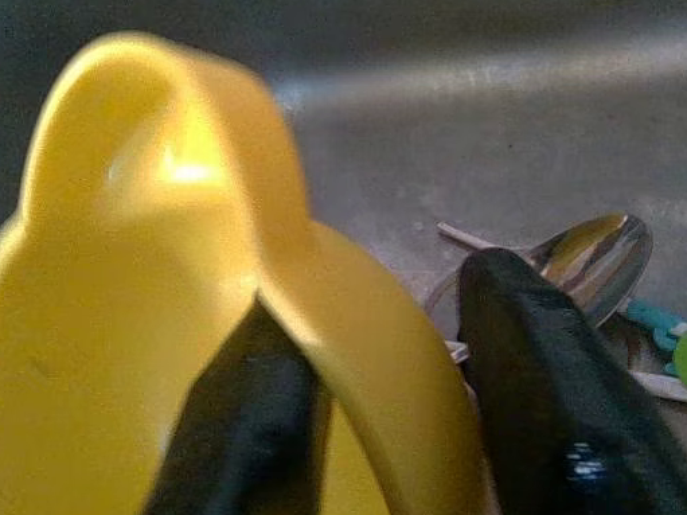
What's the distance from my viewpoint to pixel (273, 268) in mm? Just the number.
69
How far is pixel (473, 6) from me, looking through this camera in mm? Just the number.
244
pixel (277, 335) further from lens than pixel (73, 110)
no
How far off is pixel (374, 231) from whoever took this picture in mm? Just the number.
261
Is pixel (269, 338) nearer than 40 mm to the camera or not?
no
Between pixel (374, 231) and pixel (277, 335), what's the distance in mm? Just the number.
196
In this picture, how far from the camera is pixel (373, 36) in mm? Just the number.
268
